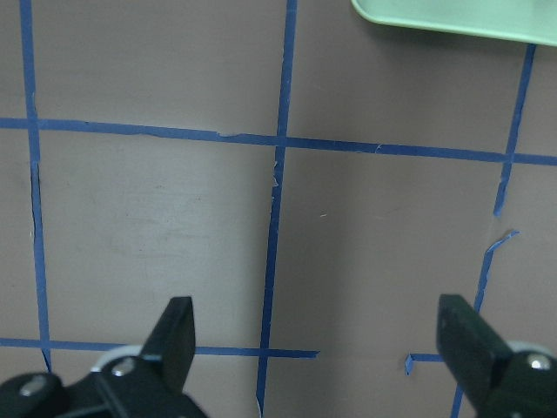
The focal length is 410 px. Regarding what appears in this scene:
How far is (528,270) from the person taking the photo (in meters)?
0.457

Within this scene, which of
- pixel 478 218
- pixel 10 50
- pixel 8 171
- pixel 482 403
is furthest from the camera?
pixel 478 218

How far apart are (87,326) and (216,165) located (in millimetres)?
227

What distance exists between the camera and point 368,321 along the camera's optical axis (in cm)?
46.1

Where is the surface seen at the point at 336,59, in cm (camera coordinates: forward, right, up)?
(39.3, 4.9, 14.3)

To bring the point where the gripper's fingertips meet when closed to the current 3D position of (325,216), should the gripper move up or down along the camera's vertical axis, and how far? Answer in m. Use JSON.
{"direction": "up", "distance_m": 0.029}

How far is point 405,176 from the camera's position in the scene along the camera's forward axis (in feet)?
1.390

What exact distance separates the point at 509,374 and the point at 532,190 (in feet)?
1.327

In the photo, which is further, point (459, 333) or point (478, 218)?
point (478, 218)

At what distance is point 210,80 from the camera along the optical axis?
390mm

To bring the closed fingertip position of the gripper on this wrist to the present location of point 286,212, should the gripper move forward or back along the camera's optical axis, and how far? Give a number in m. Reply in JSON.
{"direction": "forward", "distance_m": 0.266}

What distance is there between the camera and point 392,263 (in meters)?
0.446

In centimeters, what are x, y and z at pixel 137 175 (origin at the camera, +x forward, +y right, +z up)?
(40.6, -14.8, 3.2)

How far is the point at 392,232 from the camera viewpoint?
0.437 meters

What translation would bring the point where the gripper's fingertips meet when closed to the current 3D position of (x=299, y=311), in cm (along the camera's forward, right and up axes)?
(29.3, 0.4, -7.6)

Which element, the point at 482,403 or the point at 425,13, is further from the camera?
the point at 425,13

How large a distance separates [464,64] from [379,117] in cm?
9.7

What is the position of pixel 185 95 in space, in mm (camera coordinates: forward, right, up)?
(392, -96, 108)

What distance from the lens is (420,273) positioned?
1.478 feet

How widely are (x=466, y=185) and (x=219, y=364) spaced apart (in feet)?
1.101

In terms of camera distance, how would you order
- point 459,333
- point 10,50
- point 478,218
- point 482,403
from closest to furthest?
1. point 482,403
2. point 459,333
3. point 10,50
4. point 478,218

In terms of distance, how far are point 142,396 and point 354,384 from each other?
0.443 meters

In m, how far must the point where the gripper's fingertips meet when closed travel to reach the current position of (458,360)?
0.054

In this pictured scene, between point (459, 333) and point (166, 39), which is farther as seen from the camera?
point (166, 39)

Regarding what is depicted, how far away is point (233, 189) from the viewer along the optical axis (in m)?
0.415

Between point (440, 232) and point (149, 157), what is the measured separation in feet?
1.032

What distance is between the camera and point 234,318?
1.473ft
